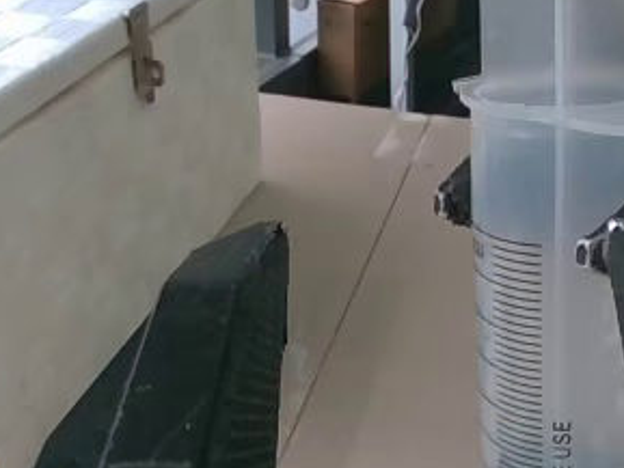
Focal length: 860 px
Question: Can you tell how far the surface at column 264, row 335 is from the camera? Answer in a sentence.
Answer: In camera coordinates, the surface at column 264, row 335 has a depth of 3.3 inches.

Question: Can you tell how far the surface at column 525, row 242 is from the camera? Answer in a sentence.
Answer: In camera coordinates, the surface at column 525, row 242 has a depth of 5.8 inches.

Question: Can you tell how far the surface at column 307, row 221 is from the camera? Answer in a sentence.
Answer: In camera coordinates, the surface at column 307, row 221 has a depth of 23.1 inches.

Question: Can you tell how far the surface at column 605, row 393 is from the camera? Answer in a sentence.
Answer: In camera coordinates, the surface at column 605, row 393 has a depth of 6.1 inches.

